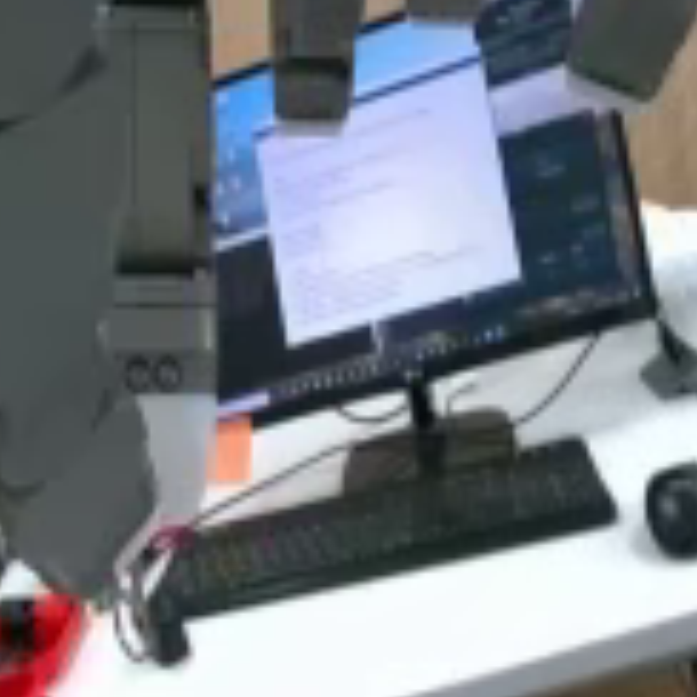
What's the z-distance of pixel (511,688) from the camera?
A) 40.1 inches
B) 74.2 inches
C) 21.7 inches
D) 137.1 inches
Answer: C
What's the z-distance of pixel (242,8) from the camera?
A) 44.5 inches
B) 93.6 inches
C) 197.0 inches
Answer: B
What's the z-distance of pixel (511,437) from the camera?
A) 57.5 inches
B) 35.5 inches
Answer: B
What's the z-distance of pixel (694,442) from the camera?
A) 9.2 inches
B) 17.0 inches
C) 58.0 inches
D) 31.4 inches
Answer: D
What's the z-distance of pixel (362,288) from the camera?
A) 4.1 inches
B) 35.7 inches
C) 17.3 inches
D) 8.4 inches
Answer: B
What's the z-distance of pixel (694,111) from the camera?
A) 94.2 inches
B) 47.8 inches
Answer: A
